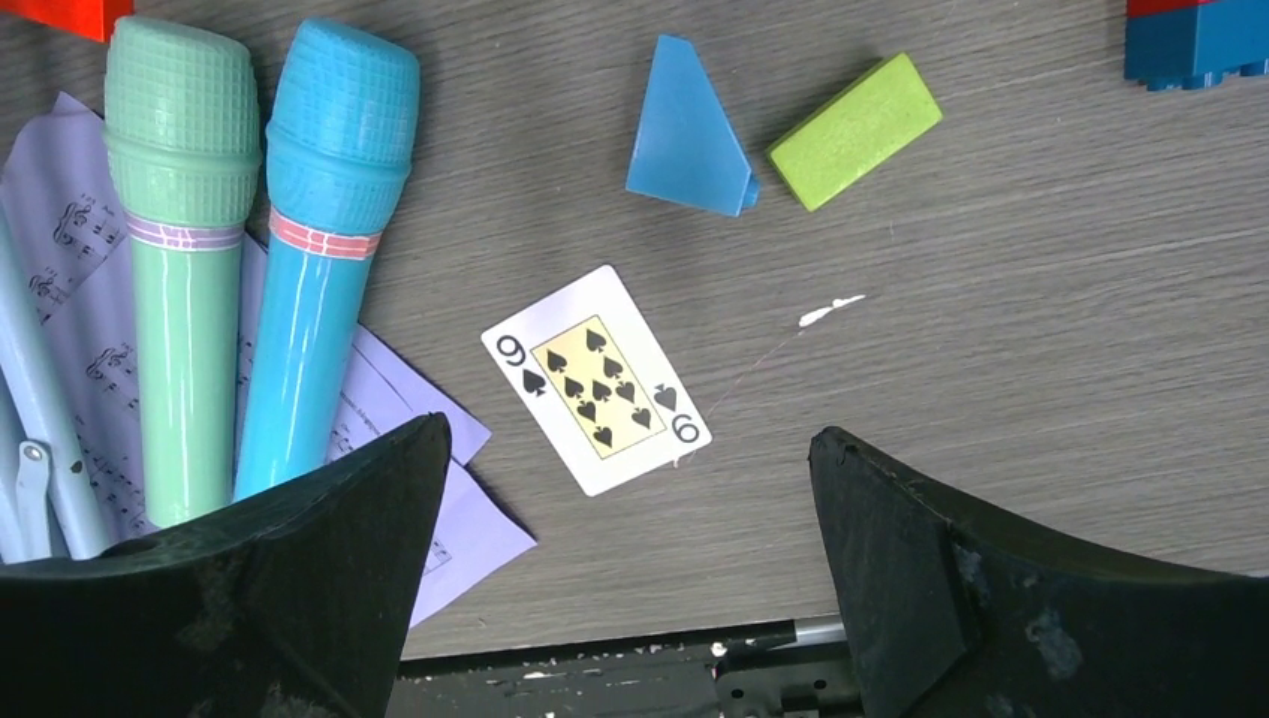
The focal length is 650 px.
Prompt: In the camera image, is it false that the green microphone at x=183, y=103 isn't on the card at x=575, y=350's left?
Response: Yes.

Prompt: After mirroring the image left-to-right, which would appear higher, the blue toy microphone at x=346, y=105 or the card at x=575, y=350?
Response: The blue toy microphone.

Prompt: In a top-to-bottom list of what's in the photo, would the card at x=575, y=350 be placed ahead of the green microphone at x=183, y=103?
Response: No.

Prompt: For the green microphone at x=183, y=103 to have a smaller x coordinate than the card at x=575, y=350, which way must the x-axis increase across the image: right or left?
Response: Right.

